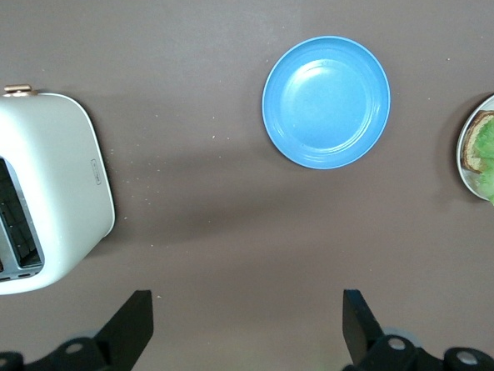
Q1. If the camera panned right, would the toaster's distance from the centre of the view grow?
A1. yes

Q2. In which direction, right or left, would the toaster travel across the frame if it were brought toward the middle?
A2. right

